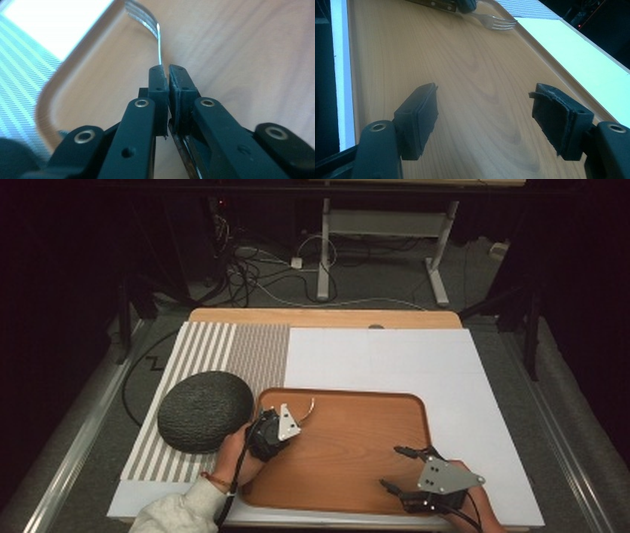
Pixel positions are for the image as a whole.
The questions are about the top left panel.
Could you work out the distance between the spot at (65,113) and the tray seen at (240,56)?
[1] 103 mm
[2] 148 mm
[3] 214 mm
2
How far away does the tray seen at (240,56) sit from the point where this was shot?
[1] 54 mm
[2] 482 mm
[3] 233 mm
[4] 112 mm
4
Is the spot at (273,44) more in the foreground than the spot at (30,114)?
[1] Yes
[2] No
1
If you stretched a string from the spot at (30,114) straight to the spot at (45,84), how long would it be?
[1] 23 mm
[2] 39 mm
2
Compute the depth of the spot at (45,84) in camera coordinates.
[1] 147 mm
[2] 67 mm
1
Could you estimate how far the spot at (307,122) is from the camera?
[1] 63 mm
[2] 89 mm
2
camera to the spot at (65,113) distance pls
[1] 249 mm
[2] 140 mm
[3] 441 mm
2
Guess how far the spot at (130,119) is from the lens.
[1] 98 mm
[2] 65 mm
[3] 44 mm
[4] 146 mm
2
